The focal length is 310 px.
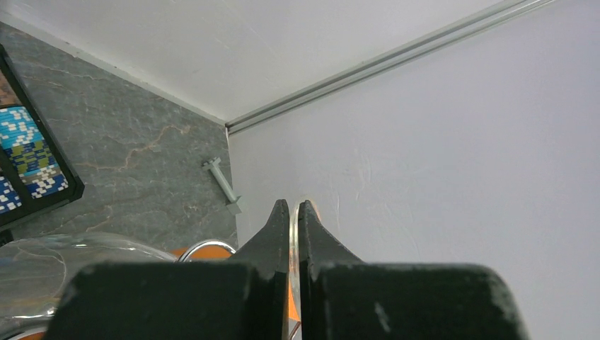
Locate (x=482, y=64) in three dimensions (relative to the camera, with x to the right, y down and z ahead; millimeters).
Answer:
(350, -203, 575)

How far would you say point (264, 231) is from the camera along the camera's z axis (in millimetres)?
101

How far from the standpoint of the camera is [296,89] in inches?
28.80

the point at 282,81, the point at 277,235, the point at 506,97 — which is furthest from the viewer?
the point at 282,81

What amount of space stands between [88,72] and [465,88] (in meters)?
0.670

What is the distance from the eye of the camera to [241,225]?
2.419ft

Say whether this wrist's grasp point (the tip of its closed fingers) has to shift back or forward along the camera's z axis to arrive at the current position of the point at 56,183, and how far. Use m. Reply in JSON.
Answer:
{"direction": "forward", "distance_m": 0.203}

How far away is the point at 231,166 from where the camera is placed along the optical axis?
0.802 metres

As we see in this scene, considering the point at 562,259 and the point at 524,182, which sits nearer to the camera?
the point at 562,259

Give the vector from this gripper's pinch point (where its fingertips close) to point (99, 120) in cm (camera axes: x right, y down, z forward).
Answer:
(-32.1, -9.9, 34.2)

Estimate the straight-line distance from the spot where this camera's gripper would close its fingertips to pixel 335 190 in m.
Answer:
0.524

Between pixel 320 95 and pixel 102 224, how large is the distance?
50.9 centimetres

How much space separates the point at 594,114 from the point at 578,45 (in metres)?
0.123

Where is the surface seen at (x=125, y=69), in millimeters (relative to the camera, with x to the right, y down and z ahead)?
(-322, -188, 565)

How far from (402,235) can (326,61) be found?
1.280 feet

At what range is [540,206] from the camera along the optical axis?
487mm

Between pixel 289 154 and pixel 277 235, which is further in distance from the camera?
pixel 289 154

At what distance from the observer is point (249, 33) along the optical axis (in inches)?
21.55

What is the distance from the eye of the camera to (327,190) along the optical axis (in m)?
0.675

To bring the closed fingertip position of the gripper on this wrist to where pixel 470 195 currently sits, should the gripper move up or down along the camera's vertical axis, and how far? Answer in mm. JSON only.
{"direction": "down", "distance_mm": 26}

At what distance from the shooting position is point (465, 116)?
0.571 meters

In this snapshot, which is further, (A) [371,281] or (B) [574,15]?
(B) [574,15]

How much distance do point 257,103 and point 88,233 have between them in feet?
1.520

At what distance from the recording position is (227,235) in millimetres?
681

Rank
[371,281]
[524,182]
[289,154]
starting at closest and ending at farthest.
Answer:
[371,281], [524,182], [289,154]

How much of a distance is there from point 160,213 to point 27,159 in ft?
0.762

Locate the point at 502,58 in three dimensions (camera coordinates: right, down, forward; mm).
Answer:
(377, -208, 559)
